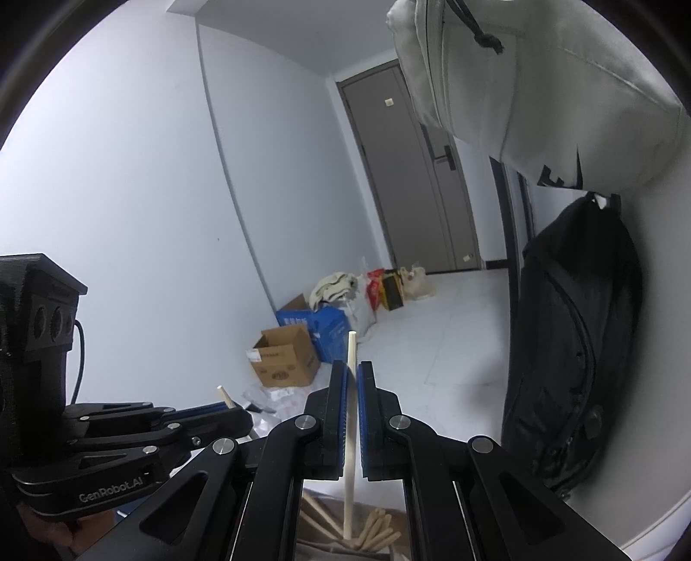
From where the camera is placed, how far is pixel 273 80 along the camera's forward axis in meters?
1.361

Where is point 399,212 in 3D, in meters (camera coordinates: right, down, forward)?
(0.427, -0.788, 2.292)

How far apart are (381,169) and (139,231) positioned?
2.001m

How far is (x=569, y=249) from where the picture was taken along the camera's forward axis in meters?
0.204

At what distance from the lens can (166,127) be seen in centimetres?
79.2

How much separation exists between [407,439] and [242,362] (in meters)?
1.239

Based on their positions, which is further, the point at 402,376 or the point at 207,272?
the point at 402,376

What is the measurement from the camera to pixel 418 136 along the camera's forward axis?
187.5 cm

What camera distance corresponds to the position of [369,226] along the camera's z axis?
7.786 ft

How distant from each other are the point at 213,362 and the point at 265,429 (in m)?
0.369

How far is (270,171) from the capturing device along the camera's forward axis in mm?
1382

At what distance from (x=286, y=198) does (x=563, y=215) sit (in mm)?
1504

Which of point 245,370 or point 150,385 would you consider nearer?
point 150,385

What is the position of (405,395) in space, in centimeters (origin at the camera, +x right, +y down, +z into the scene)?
(22.7, 41.0, 107.1)

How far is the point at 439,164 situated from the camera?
1907 mm

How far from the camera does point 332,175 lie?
1.919 meters

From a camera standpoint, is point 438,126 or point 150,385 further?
point 150,385
